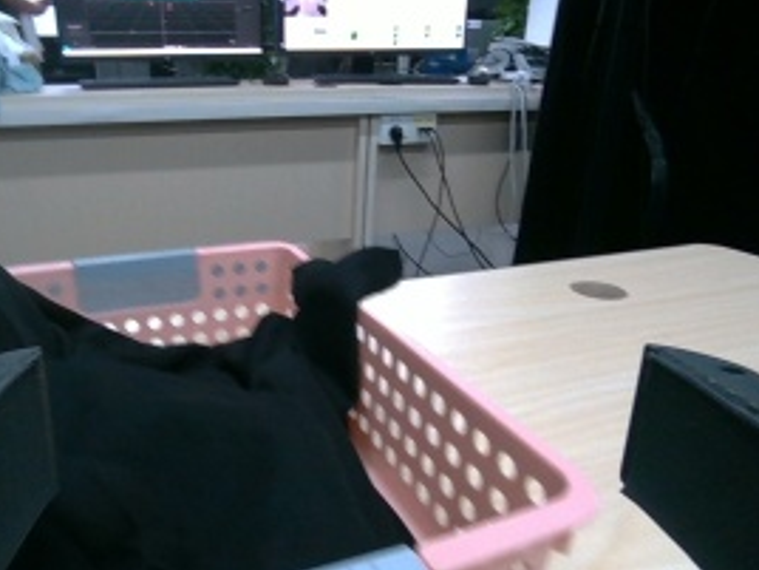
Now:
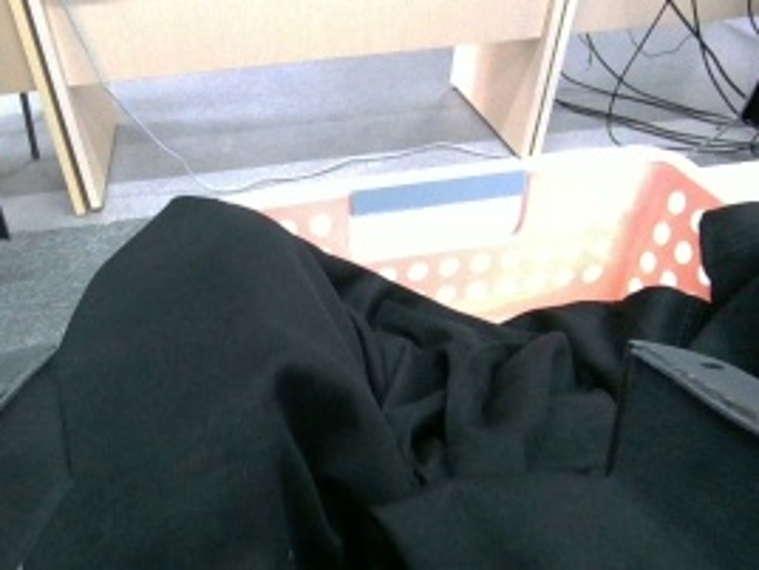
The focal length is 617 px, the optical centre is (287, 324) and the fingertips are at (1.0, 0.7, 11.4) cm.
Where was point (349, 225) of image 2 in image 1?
[77, 289]
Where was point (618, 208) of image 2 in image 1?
[262, 280]
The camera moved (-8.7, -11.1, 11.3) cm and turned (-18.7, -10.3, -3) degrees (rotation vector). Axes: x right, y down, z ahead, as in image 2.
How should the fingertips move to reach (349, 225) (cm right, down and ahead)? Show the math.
In image 1: (77, 289)
Lens distortion: small
Corrected for the turn = (77, 289) rotated by (18.7, 10.3, 3) degrees = (192, 73)
Disparity in x = 192 - 349 = -157 px
Pixels from centre = 192 - 287 = -95 px
Depth = (focal length · move right - pixels from centre · move ahead) / disparity = (617 · (-8.7) - (-95) · 11.3) / (-157) = (-5367.9 - (-1073.5)) / (-157) = -4294.4 / (-157) = 27.4 cm
Right of the camera = (x - centre x) · depth / focal length = (349 - 287) · 27.4 / 617 = 2.8 cm
Down from the camera = (y - centre y) · depth / focal length = (225 - 324) · 27.4 / 617 = -4.4 cm
From the fingertips = (right, down, depth) - fingertips = (2.8, -4.4, 27.4) - (1.0, 0.7, 11.4) = (1.8, -5.1, 16.0) cm
Between the fingers? no
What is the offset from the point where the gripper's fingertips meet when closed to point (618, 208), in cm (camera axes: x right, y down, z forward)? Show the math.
In image 1: (262, 280)
Lens distortion: small
Corrected for the turn = (262, 280) rotated by (18.7, 10.3, 3) degrees = (385, 65)
Disparity in x = 385 - 618 = -233 px
Pixels from centre = 385 - 287 = 98 px
Depth = (focal length · move right - pixels from centre · move ahead) / disparity = (617 · (-8.7) - 98 · 11.3) / (-233) = (-5367.9 - 1107.4) / (-233) = -6475.3 / (-233) = 27.8 cm
Right of the camera ≈ 15.1 cm
Down from the camera ≈ -5.3 cm
From the fingertips = (right, down, depth) - fingertips = (15.1, -5.3, 27.8) - (1.0, 0.7, 11.4) = (14.1, -6.0, 16.4) cm
Between the fingers? no
